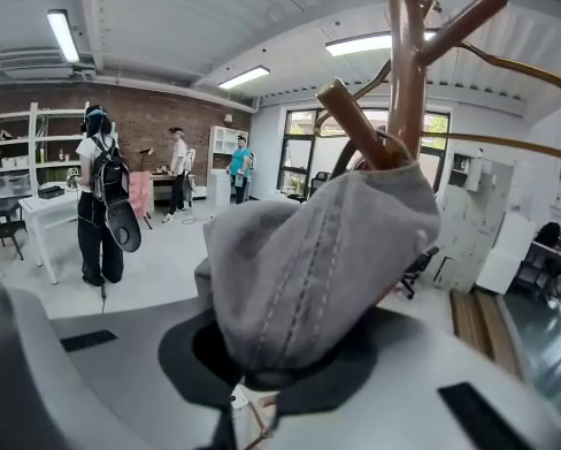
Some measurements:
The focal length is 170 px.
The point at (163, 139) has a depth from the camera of 313.0 cm.
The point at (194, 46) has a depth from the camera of 159.5 cm.
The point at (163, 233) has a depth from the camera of 250.2 cm.
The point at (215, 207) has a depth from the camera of 397.2 cm.
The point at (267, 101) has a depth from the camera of 389.1 cm.
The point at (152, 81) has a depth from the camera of 230.9 cm.
